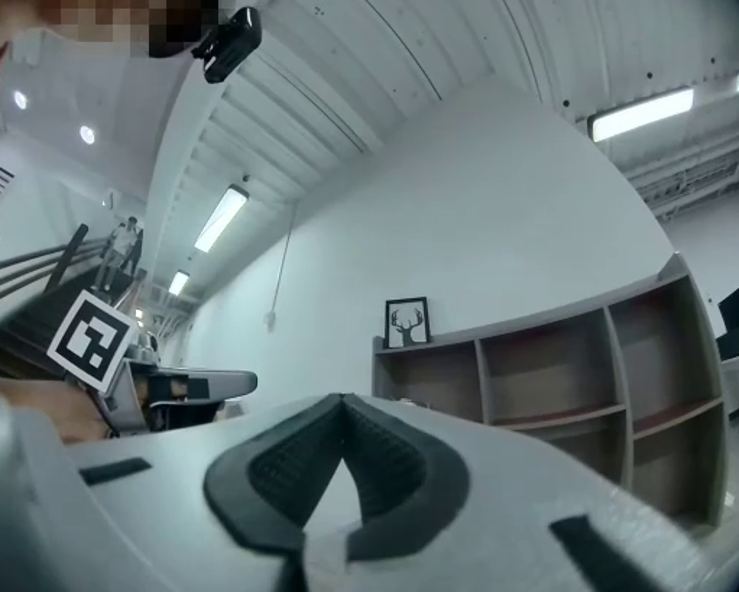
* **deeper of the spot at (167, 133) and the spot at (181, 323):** spot at (181, 323)
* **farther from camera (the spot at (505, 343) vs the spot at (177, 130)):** spot at (177, 130)
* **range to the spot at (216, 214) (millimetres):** 1662
